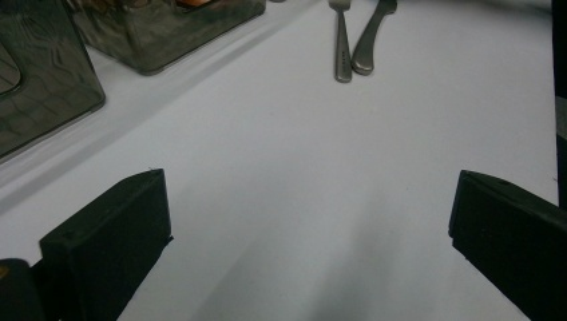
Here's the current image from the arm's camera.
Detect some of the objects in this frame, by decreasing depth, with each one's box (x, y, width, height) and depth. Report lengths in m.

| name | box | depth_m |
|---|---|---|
| metal fork | [352, 0, 45, 75] | 0.234 |
| metal fork | [329, 0, 23, 83] | 0.229 |
| transparent gray plastic bin | [67, 0, 199, 75] | 0.189 |
| transparent gray plastic bin | [0, 0, 104, 159] | 0.151 |

